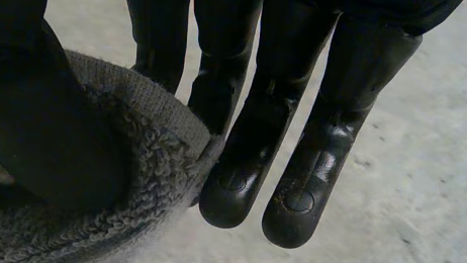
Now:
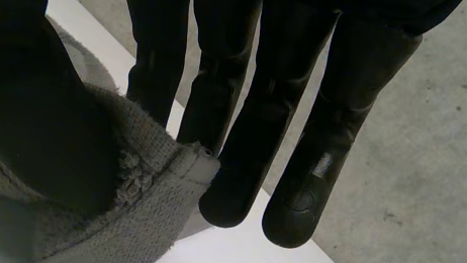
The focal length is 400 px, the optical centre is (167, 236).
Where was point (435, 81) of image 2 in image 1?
out of view
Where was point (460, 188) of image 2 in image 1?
out of view
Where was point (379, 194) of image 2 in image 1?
out of view
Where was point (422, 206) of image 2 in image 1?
out of view
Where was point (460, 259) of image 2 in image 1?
out of view
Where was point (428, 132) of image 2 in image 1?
out of view
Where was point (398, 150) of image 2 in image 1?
out of view
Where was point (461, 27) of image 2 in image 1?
out of view
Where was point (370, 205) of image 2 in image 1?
out of view
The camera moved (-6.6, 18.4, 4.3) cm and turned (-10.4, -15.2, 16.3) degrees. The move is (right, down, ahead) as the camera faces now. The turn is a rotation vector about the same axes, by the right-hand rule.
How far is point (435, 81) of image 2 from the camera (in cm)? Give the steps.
In image 1: out of view, so can't triangulate
Depth by eye ≈ 53.2 cm
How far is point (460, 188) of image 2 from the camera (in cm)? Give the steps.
In image 1: out of view, so can't triangulate
Depth by eye ≈ 54.5 cm
